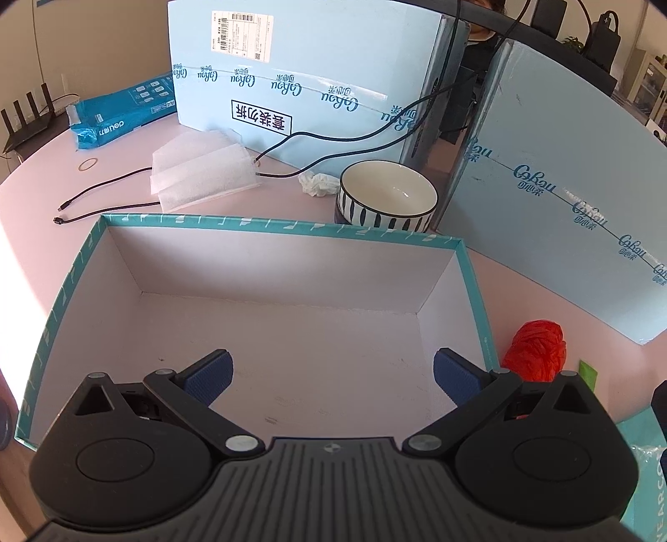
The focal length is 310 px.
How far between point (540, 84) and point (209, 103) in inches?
19.76

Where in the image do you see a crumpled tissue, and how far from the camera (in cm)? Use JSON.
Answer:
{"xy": [319, 183], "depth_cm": 40.6}

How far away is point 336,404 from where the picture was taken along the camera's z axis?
263mm

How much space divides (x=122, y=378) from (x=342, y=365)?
8.54 inches

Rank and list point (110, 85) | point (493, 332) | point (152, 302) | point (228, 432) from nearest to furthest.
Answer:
point (228, 432)
point (152, 302)
point (493, 332)
point (110, 85)

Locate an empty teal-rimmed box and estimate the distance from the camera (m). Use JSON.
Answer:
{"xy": [271, 231], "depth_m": 0.230}

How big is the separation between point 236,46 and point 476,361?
1.609 ft

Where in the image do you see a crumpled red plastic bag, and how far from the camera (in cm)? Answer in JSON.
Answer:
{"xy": [536, 348], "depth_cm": 25.9}

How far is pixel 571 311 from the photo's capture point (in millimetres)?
361

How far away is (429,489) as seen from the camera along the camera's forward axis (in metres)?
0.046

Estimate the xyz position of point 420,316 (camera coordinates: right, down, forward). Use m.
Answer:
(0.093, 0.038, 0.318)

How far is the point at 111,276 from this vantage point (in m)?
0.235

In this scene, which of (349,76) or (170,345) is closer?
(170,345)

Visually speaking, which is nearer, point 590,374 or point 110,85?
point 590,374

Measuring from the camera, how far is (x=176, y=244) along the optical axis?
0.783ft

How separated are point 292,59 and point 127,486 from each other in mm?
434

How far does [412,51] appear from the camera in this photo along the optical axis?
0.826 ft

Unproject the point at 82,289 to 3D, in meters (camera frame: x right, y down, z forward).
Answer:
(-0.199, 0.007, 0.189)

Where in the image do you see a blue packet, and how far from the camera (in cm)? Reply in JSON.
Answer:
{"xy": [121, 112], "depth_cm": 48.3}

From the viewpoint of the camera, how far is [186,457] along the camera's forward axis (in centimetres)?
5.1

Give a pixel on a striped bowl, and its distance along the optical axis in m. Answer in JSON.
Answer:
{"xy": [386, 195], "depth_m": 0.372}

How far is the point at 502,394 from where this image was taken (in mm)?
77
